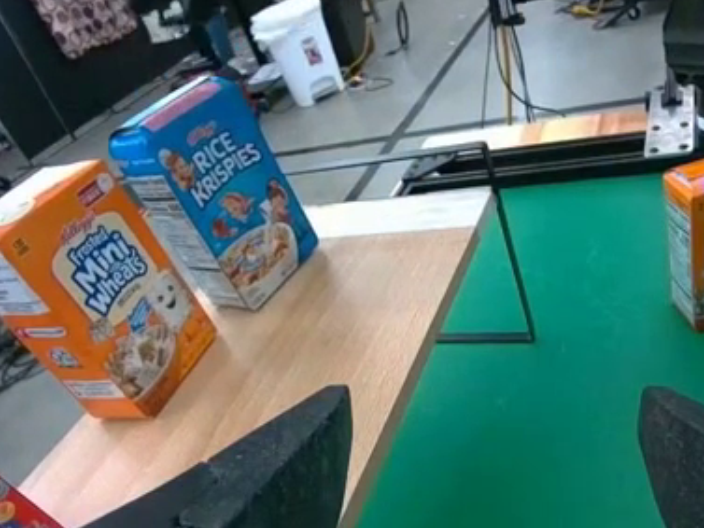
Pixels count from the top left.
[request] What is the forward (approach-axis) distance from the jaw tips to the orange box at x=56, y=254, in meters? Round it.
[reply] That'd be 0.17 meters.
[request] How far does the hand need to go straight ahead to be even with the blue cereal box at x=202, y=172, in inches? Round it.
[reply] 10 inches forward.
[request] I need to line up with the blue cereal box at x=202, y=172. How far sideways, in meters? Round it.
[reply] It comes to 0.15 meters to the left.
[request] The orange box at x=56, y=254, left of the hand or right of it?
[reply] Left, as far as I can tell.
